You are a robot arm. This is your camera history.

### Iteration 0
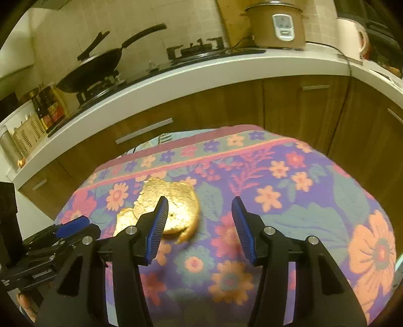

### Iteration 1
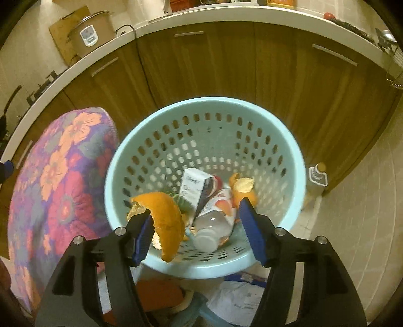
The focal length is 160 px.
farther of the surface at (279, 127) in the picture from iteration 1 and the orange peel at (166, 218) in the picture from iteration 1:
The surface at (279, 127) in the picture from iteration 1.
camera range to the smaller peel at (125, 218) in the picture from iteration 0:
16 centimeters.
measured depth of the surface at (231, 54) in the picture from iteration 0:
32 centimeters.
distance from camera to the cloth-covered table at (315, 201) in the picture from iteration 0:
13 centimeters.
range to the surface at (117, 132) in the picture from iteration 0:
31 centimeters.
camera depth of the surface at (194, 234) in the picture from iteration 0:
15 centimeters.
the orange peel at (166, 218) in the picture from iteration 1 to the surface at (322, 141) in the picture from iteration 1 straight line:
63 centimeters.
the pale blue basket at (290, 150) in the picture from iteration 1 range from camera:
17 centimeters.
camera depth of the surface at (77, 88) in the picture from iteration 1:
42 centimeters.
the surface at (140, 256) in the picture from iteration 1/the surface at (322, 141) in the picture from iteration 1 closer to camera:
The surface at (140, 256) in the picture from iteration 1.
